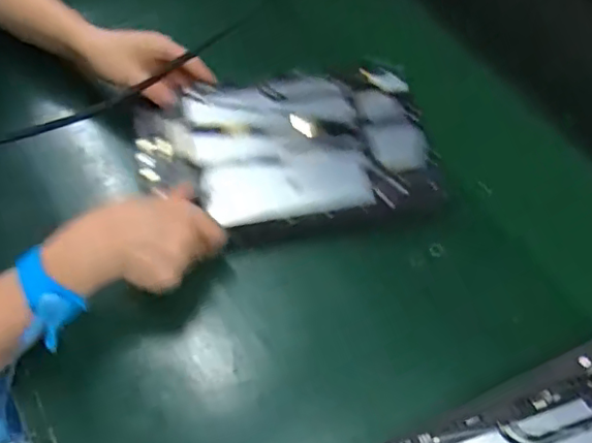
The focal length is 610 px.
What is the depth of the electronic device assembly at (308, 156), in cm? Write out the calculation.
Endpoints: (142, 181), (423, 126)
Real span ≈ 24.5 cm
Apparent span = √((423 − 142)² + (181 − 126)²) = 286 px
Distance = focal length × real span ÷ apparent span = 610 × 24.5 ÷ 286 = 52.3 cm
